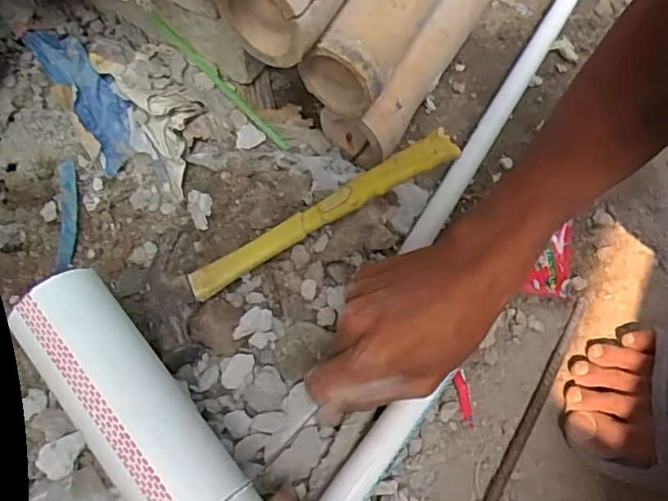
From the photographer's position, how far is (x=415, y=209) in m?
0.505

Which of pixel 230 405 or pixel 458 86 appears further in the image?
pixel 458 86

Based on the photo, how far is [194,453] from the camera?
32.3 cm

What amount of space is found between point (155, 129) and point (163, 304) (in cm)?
16.0

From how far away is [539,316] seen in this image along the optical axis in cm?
47.2

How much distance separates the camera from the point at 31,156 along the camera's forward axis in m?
0.497

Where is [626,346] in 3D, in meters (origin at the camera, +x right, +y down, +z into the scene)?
(0.232, 0.076, 0.443)

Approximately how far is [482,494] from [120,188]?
1.309 ft

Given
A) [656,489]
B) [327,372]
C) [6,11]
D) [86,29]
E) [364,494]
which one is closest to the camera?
[327,372]

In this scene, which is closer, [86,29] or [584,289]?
[584,289]

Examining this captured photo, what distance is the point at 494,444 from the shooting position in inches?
17.06

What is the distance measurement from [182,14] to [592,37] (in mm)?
446

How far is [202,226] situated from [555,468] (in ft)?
1.133

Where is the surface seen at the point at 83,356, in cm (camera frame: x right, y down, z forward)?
(-14.5, 6.1, 32.5)

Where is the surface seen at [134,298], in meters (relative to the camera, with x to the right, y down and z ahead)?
(-0.168, 0.040, 0.473)

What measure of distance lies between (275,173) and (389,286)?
205 millimetres

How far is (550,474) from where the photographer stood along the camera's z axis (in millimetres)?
429

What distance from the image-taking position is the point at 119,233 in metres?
0.506

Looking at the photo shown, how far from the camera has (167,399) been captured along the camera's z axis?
0.337 meters

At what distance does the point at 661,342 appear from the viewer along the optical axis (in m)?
0.436

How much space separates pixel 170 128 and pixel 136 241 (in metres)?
0.104

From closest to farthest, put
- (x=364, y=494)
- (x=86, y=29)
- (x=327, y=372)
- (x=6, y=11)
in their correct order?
(x=327, y=372) → (x=364, y=494) → (x=6, y=11) → (x=86, y=29)

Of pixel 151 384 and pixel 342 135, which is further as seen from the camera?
pixel 342 135
